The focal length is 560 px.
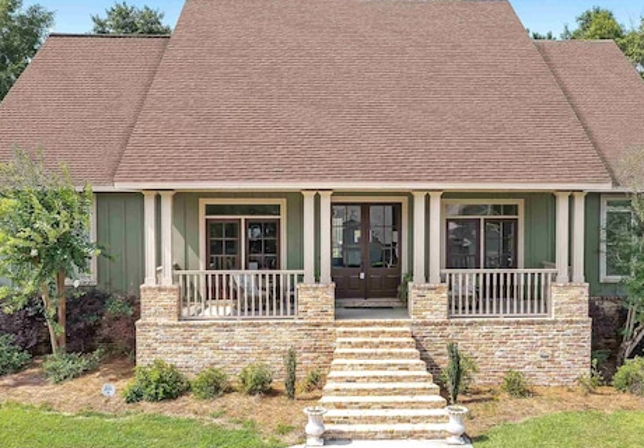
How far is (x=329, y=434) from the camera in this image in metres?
8.29

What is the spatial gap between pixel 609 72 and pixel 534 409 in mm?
10655

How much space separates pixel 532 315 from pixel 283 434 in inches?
220

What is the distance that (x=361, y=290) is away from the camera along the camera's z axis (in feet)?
43.6

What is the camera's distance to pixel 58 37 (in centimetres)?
1627

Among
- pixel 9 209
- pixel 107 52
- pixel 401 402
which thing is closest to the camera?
pixel 401 402

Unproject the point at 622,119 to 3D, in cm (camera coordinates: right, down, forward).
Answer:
(773, -268, 1403)

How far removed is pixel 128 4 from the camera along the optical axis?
1202 inches

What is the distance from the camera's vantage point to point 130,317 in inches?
471

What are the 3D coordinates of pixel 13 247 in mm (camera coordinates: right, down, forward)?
(-5754, 435, 10631)

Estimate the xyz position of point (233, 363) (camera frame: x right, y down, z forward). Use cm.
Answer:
(-171, 269, 1078)

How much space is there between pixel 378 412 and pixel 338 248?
529 centimetres

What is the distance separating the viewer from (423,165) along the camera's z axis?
11.4 m

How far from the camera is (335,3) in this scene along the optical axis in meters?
15.9

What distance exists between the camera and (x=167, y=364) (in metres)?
10.5

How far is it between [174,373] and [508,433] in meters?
5.90

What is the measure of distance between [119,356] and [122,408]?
2.85 m

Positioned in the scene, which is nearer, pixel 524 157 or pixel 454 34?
pixel 524 157

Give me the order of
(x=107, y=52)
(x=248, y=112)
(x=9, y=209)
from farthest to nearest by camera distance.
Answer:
(x=107, y=52) > (x=248, y=112) > (x=9, y=209)

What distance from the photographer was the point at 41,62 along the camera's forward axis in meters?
15.5

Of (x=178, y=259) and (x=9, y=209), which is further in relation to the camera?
(x=178, y=259)

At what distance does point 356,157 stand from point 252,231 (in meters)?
3.32

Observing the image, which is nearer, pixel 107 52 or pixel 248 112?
pixel 248 112
